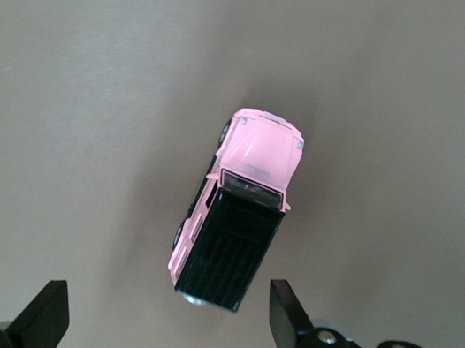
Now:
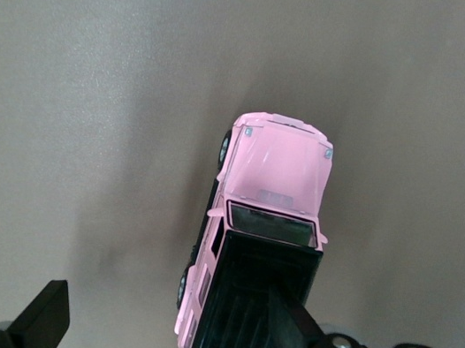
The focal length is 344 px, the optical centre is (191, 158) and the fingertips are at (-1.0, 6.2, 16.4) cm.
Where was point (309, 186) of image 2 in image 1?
[282, 167]
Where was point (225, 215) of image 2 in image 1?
[219, 178]
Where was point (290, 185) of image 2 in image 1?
[269, 164]
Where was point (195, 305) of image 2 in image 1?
[188, 242]
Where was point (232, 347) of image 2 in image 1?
[211, 273]
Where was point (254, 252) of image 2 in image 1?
[236, 205]
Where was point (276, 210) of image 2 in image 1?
[256, 181]
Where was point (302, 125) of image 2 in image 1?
[284, 122]
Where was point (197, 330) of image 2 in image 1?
[188, 258]
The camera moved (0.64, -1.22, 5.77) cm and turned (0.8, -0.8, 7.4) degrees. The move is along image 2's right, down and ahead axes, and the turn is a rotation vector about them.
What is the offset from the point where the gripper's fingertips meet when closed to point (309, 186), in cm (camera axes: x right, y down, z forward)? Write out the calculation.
Match in image 1: (282, 167)
Lens distortion: small
Without the rotation = (282, 167) rotated by (-0.8, 0.8, -7.4) degrees = (288, 160)
Shift in y = 160 − 186 = -26 px
Pixels from centre = 160 − 158 = 2 px
Depth = (focal length × move down − pixels from centre × move ahead) / shift = (344 × (-1.22) − 2 × 5.77) / (-26) = (-419.68 − 11.54) / (-26) = -431.22 / (-26) = 16.6 cm
Right of the camera = (x − centre x) × depth / focal length = (309 − 191) × 16.6 / 344 = 5.7 cm
Down from the camera = (y − centre y) × depth / focal length = (186 − 158) × 16.6 / 344 = 1.4 cm
From the fingertips = (right, down, depth) − fingertips = (5.7, 1.4, 16.6) − (-1.0, 6.2, 16.4) = (6.7, -4.8, 0.2) cm
Between the fingers? no
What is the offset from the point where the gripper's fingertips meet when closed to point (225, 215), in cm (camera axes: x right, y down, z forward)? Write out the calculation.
Match in image 1: (219, 178)
Lens distortion: small
Without the rotation = (219, 178) rotated by (-0.8, 0.8, -7.4) degrees = (227, 179)
Shift in y = 179 − 215 = -36 px
Pixels from centre = 179 − 158 = 21 px
Depth = (focal length × move down − pixels from centre × move ahead) / shift = (344 × (-1.22) − 21 × 5.77) / (-36) = (-419.68 − 121.17) / (-36) = -540.85 / (-36) = 15.0 cm
Right of the camera = (x − centre x) × depth / focal length = (225 − 191) × 15.0 / 344 = 1.5 cm
Down from the camera = (y − centre y) × depth / focal length = (215 − 158) × 15.0 / 344 = 2.5 cm
From the fingertips = (right, down, depth) − fingertips = (1.5, 2.5, 15.0) − (-1.0, 6.2, 16.4) = (2.5, -3.7, -1.4) cm
Between the fingers? no
